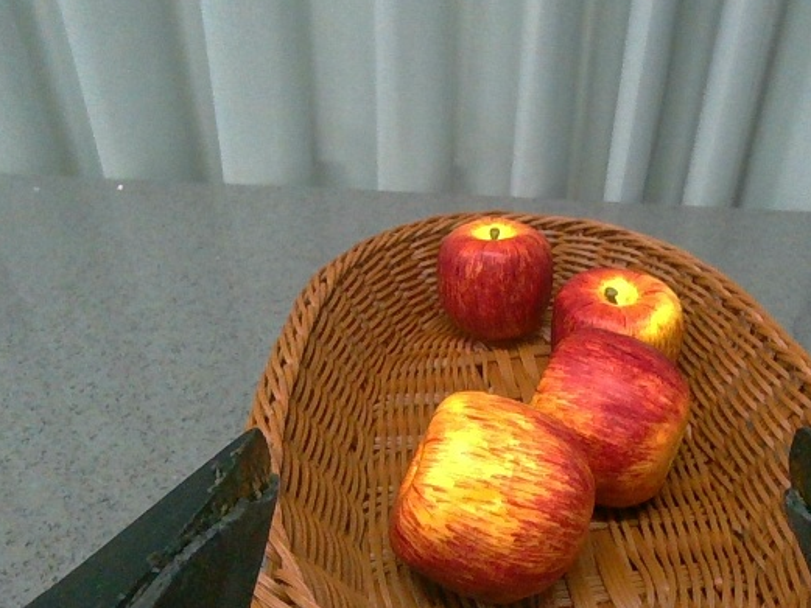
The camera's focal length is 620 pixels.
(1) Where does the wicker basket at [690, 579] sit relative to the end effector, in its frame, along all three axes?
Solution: right: 0.079 m, then down: 0.141 m, then forward: 0.077 m
